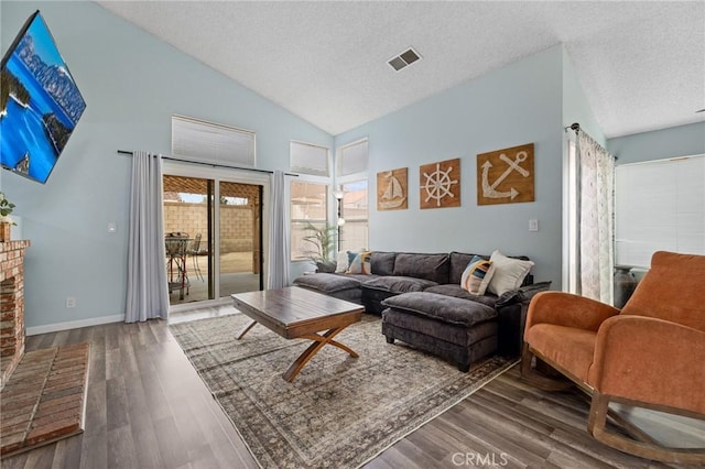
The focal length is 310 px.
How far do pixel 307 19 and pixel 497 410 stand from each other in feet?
12.9

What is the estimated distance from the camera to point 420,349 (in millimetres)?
2809

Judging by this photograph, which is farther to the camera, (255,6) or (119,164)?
(119,164)

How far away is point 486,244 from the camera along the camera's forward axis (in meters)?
3.78

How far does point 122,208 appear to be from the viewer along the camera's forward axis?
392 cm

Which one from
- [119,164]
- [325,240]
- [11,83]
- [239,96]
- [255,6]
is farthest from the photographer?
[325,240]

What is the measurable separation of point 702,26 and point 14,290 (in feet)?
20.3

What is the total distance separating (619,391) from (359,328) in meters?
2.34

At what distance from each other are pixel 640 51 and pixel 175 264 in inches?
236

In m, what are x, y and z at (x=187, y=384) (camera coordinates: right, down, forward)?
(-1.21, 1.10, 2.26)

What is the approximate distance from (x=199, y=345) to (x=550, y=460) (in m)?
2.89

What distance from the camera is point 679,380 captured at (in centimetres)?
147

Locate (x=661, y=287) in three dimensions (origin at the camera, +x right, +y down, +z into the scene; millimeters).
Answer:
(1975, 341, 1973)

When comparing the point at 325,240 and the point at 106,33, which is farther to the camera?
the point at 325,240

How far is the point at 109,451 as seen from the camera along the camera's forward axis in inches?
61.8

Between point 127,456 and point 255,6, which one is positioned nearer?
point 127,456

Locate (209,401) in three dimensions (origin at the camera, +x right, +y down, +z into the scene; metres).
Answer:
(-0.94, 1.10, 2.04)

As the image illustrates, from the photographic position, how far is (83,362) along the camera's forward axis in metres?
2.60

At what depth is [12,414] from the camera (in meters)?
1.84

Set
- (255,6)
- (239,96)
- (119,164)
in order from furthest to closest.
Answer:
(239,96) > (119,164) > (255,6)

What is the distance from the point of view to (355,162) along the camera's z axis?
568 cm

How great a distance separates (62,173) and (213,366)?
299 centimetres

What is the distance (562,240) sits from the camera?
313cm
